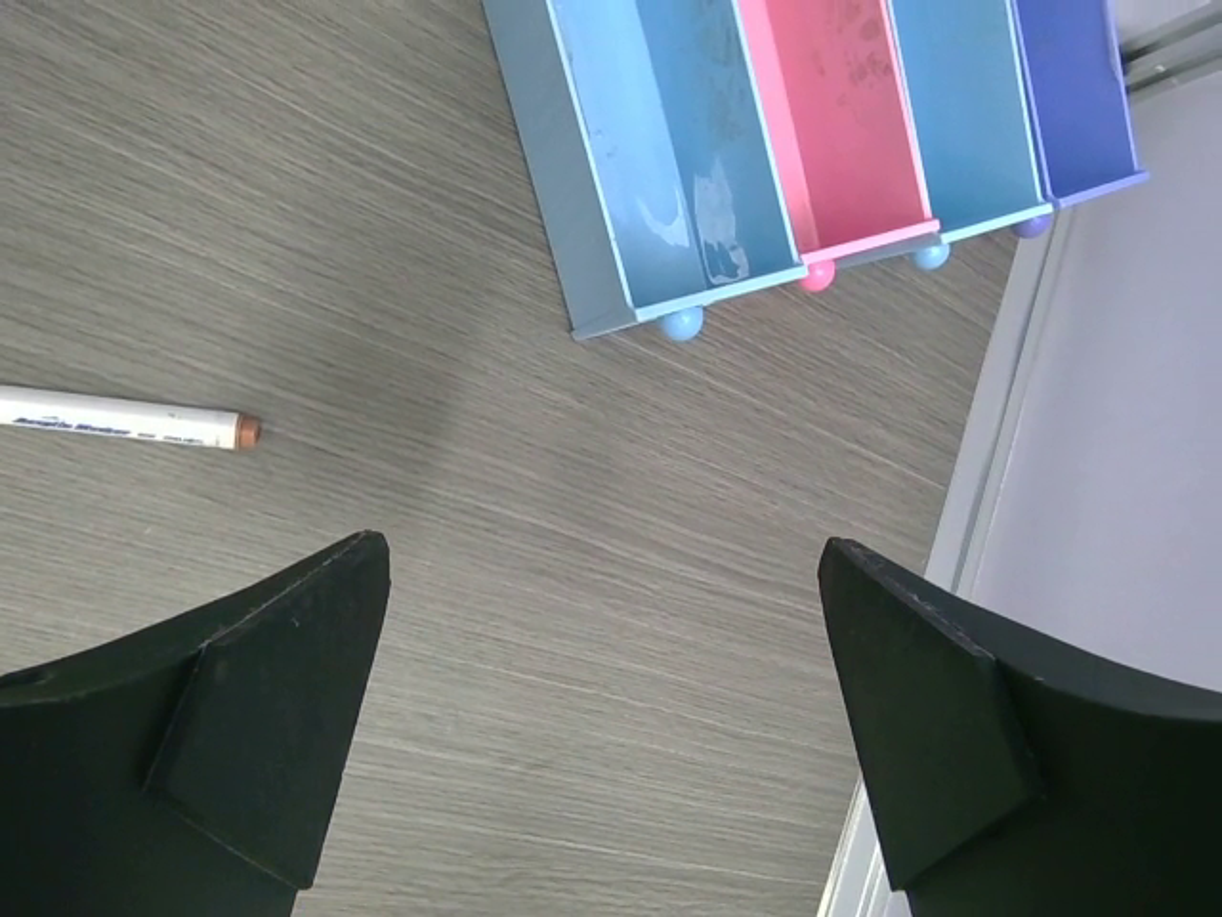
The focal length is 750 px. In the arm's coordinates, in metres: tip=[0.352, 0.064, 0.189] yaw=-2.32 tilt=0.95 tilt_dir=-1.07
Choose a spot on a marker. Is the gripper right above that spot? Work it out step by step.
Marker: pixel (35, 409)
Spot straight below the gripper: (437, 502)
Offset right in the picture ≈ -0.135 m
Offset up in the picture ≈ 0.033 m
Picture right, in the arm's axes = (cos(yaw), sin(yaw)) = (cos(-2.32), sin(-2.32)) = (-0.681, -0.732)
Picture up, in the arm's axes = (-sin(yaw), cos(yaw)) = (0.732, -0.681)
Move = offset right × picture right + offset up × picture up = -0.135 × (-0.681, -0.732) + 0.033 × (0.732, -0.681) = (0.116, 0.076) m
Goal = tip + move = (0.352, 0.064) + (0.116, 0.076) = (0.468, 0.140) m
Length of the move = √(0.116² + 0.076²) = 0.139 m
Lined up (within 0.02 m)? 0.139 ≥ 0.02, so no
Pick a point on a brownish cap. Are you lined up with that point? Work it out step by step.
Brownish cap: pixel (249, 425)
Spot straight below the gripper: (437, 502)
Offset right in the picture ≈ -0.070 m
Offset up in the picture ≈ 0.030 m
Picture right, in the arm's axes = (cos(yaw), sin(yaw)) = (cos(-2.32), sin(-2.32)) = (-0.681, -0.732)
Picture up, in the arm's axes = (-sin(yaw), cos(yaw)) = (0.732, -0.681)
Move = offset right × picture right + offset up × picture up = -0.070 × (-0.681, -0.732) + 0.030 × (0.732, -0.681) = (0.070, 0.031) m
Goal = tip + move = (0.352, 0.064) + (0.070, 0.031) = (0.422, 0.095) m
Length of the move = √(0.070² + 0.031²) = 0.077 m
Lined up (within 0.02 m)? 0.077 ≥ 0.02, so no
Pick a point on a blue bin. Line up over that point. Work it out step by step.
Blue bin: pixel (634, 100)
Spot straight below the gripper: (437, 502)
Offset right in the picture ≈ 0.084 m
Offset up in the picture ≈ 0.179 m
Picture right, in the arm's axes = (cos(yaw), sin(yaw)) = (cos(-2.32), sin(-2.32)) = (-0.681, -0.732)
Picture up, in the arm's axes = (-sin(yaw), cos(yaw)) = (0.732, -0.681)
Move = offset right × picture right + offset up × picture up = 0.084 × (-0.681, -0.732) + 0.179 × (0.732, -0.681) = (0.074, -0.183) m
Goal = tip + move = (0.352, 0.064) + (0.074, -0.183) = (0.426, -0.119) m
Length of the move = √(0.074² + (-0.183)²) = 0.197 m
Lined up before moving (within 0.02 m)? 0.197 ≥ 0.02, so no
